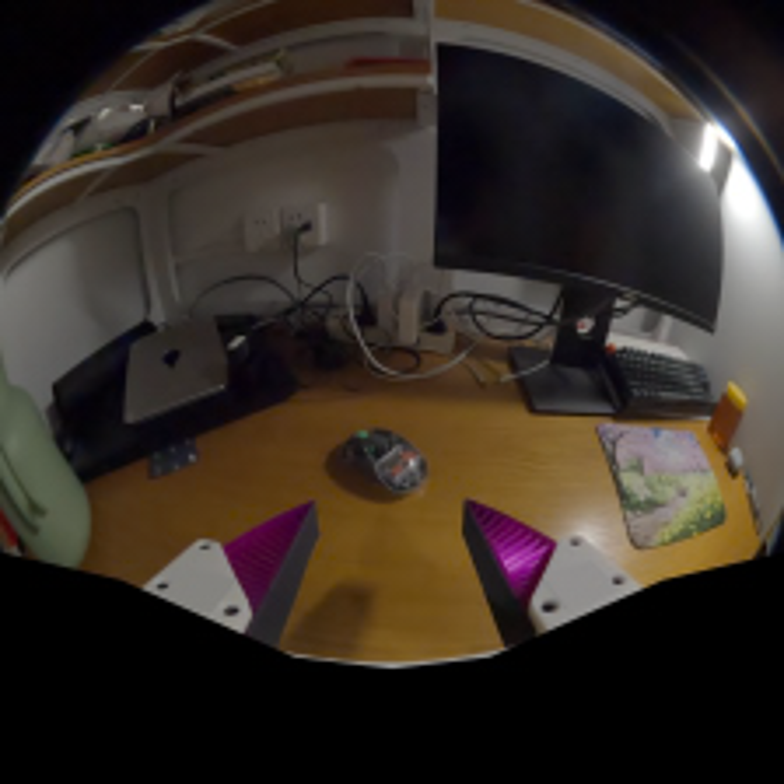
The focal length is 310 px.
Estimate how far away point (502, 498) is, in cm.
28.9
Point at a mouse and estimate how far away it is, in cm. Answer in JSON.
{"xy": [386, 460], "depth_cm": 29.5}
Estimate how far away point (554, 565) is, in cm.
8.1
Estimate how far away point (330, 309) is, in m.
0.592
